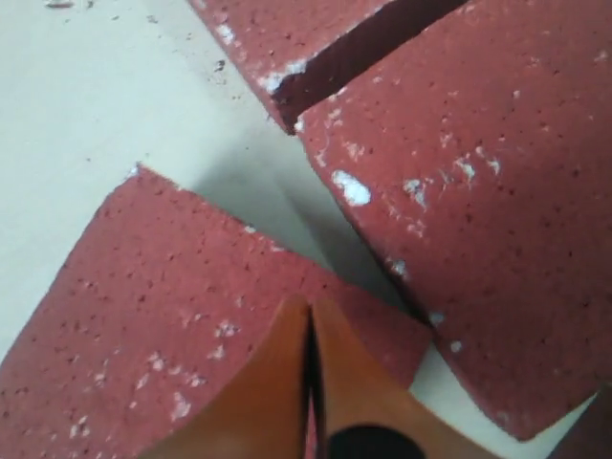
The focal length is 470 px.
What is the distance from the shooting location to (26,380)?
0.155m

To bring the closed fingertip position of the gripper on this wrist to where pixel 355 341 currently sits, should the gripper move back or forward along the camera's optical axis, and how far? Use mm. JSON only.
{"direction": "back", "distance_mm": 27}

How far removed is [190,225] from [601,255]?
0.127 metres

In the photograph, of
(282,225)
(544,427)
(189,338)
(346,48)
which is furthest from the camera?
(282,225)

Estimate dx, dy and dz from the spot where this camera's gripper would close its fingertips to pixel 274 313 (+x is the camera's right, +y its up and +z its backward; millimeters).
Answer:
(-11, -2, -31)

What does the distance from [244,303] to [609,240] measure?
0.366 feet

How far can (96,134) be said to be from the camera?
225 mm

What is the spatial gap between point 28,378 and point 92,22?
0.568 ft

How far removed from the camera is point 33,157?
22.7 cm

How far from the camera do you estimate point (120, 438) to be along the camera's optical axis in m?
0.147

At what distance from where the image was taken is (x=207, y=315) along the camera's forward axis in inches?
6.02

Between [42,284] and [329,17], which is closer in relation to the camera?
[329,17]

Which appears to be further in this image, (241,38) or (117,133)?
(117,133)

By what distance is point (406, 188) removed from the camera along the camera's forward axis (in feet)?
0.499

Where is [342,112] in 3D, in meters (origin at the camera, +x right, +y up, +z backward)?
(0.013, 0.033, -0.161)

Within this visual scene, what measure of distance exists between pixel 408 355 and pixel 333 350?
63mm

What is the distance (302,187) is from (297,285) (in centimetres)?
6.2

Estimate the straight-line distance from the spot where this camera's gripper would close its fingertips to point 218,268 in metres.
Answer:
0.049

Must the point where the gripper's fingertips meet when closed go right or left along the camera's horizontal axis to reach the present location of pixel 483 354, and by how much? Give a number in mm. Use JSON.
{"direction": "right", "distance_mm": 50}

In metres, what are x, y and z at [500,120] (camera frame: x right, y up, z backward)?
(0.063, 0.028, -0.153)

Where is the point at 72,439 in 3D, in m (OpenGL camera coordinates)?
(-0.073, -0.073, -0.149)

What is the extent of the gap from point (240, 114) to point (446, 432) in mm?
176

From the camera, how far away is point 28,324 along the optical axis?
16.0cm

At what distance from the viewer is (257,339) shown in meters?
0.149

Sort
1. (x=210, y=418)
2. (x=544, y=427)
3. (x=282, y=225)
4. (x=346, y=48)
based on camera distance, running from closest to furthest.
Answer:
(x=210, y=418), (x=544, y=427), (x=346, y=48), (x=282, y=225)

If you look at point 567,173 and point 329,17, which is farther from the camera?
point 329,17

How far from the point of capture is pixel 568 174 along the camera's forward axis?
14.6 cm
